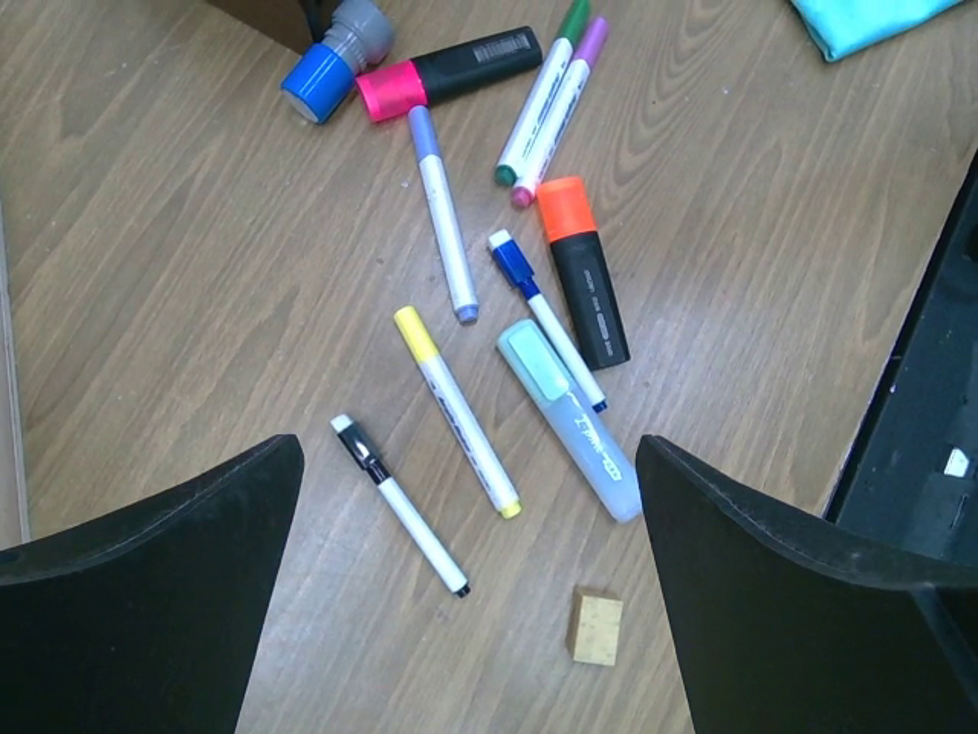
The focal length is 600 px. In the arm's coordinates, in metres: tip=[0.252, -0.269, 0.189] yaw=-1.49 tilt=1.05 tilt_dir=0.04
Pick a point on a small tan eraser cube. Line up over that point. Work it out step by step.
Small tan eraser cube: pixel (596, 618)
Going straight down, the gripper lands at: (457, 465)
Error right in the picture ≈ 0.070 m
Error up in the picture ≈ -0.077 m
Picture right, in the arm's axes = (cos(yaw), sin(yaw)) = (cos(-1.49), sin(-1.49)) = (0.081, -0.997)
Picture up, in the arm's axes = (-sin(yaw), cos(yaw)) = (0.997, 0.081)
Move = error right × picture right + error up × picture up = 0.070 × (0.081, -0.997) + (-0.077) × (0.997, 0.081) = (-0.071, -0.076) m
Goal = tip + move = (0.252, -0.269) + (-0.071, -0.076) = (0.181, -0.345) m
Distance to move = √((-0.071)² + (-0.076)²) = 0.104 m
Lined up to begin with (within 0.02 m)? 0.104 ≥ 0.02, so no
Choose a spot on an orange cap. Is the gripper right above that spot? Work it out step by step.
Orange cap: pixel (561, 198)
Going straight down, the gripper lands at: (457, 465)
Error right in the picture ≈ 0.055 m
Error up in the picture ≈ 0.142 m
Picture right, in the arm's axes = (cos(yaw), sin(yaw)) = (cos(-1.49), sin(-1.49)) = (0.081, -0.997)
Picture up, in the arm's axes = (-sin(yaw), cos(yaw)) = (0.997, 0.081)
Move = error right × picture right + error up × picture up = 0.055 × (0.081, -0.997) + 0.142 × (0.997, 0.081) = (0.146, -0.043) m
Goal = tip + move = (0.252, -0.269) + (0.146, -0.043) = (0.398, -0.312) m
Distance to move = √(0.146² + (-0.043)²) = 0.152 m
Lined up (within 0.02 m)? 0.152 ≥ 0.02, so no
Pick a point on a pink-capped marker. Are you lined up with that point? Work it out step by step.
Pink-capped marker: pixel (589, 49)
Going straight down, the gripper lands at: (457, 465)
Error right in the picture ≈ 0.073 m
Error up in the picture ≈ 0.237 m
Picture right, in the arm's axes = (cos(yaw), sin(yaw)) = (cos(-1.49), sin(-1.49)) = (0.081, -0.997)
Picture up, in the arm's axes = (-sin(yaw), cos(yaw)) = (0.997, 0.081)
Move = error right × picture right + error up × picture up = 0.073 × (0.081, -0.997) + 0.237 × (0.997, 0.081) = (0.242, -0.054) m
Goal = tip + move = (0.252, -0.269) + (0.242, -0.054) = (0.494, -0.323) m
Distance to move = √(0.242² + (-0.054)²) = 0.248 m
Lined up (within 0.02 m)? 0.248 ≥ 0.02, so no
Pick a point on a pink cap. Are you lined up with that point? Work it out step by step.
Pink cap: pixel (391, 90)
Going straight down, the gripper lands at: (457, 465)
Error right in the picture ≈ -0.038 m
Error up in the picture ≈ 0.201 m
Picture right, in the arm's axes = (cos(yaw), sin(yaw)) = (cos(-1.49), sin(-1.49)) = (0.081, -0.997)
Picture up, in the arm's axes = (-sin(yaw), cos(yaw)) = (0.997, 0.081)
Move = error right × picture right + error up × picture up = -0.038 × (0.081, -0.997) + 0.201 × (0.997, 0.081) = (0.197, 0.054) m
Goal = tip + move = (0.252, -0.269) + (0.197, 0.054) = (0.449, -0.215) m
Distance to move = √(0.197² + 0.054²) = 0.204 m
Lined up (within 0.02 m)? 0.204 ≥ 0.02, so no
